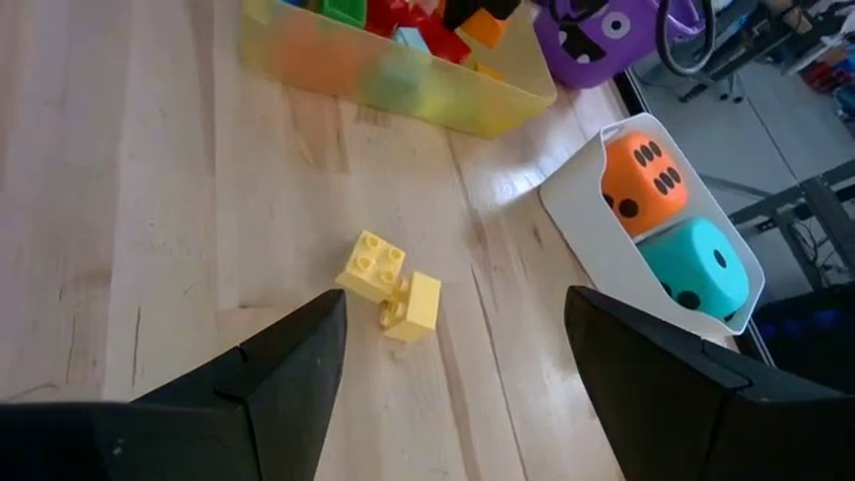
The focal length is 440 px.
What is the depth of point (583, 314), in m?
0.097
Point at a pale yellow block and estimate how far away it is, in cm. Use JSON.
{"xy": [372, 269], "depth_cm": 25.7}
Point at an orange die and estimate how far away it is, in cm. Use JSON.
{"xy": [645, 194], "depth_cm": 35.8}
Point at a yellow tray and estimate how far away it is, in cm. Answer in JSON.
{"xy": [327, 58], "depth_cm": 29.1}
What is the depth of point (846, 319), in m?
2.145
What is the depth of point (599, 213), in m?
0.365
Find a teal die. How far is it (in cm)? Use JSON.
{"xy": [690, 254], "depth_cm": 34.7}
